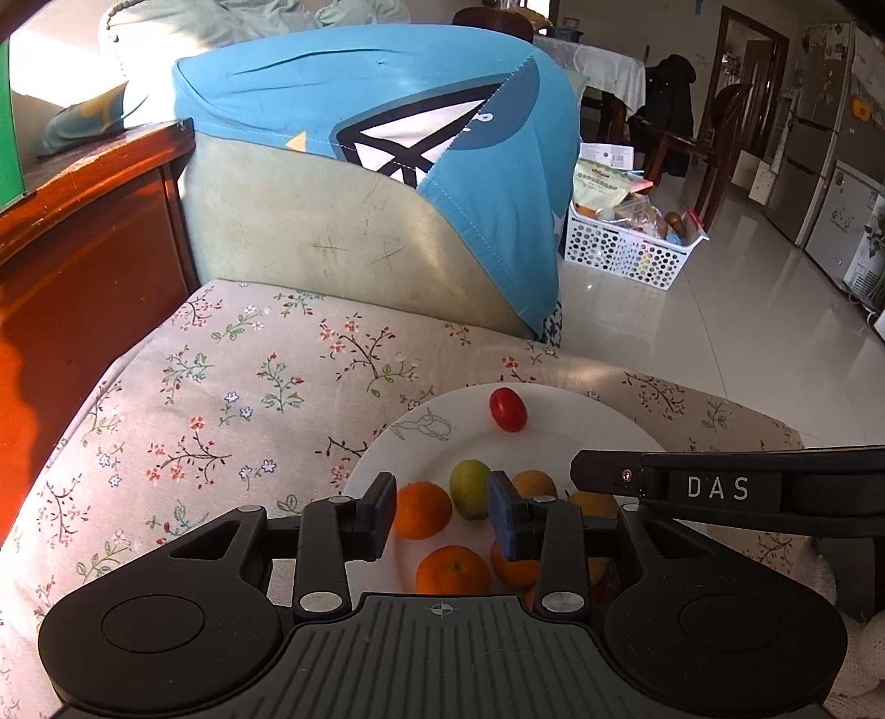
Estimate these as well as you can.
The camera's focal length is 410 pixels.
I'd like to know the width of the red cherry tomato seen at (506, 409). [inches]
Probably around 0.8 inches.
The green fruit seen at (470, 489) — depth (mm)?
Approximately 200 millimetres.
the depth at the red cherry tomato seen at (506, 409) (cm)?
Around 24.1 centimetres.
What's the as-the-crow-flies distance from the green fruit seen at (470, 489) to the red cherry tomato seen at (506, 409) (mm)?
About 60 millimetres.
